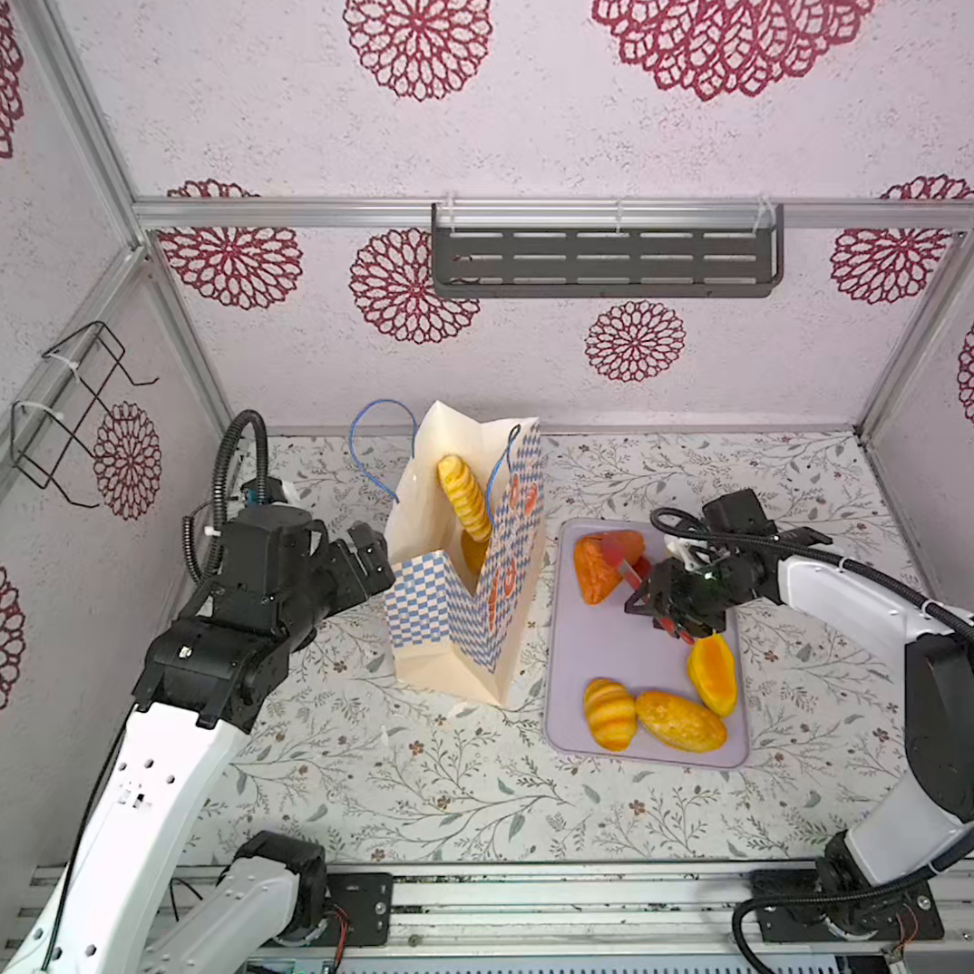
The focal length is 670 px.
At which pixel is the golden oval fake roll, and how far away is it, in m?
(677, 723), 0.843 m
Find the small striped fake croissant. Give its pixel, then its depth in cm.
(610, 710), 86.7 cm
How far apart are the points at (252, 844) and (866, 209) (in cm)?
110.3
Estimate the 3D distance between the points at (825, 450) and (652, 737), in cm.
65.1
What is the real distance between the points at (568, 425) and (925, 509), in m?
0.631
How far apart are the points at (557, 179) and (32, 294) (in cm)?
66.4
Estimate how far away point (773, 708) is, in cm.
91.2
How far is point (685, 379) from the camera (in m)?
1.216
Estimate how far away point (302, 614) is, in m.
0.565
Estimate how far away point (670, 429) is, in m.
1.267
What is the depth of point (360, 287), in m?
1.057
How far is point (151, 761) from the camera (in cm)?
43.5
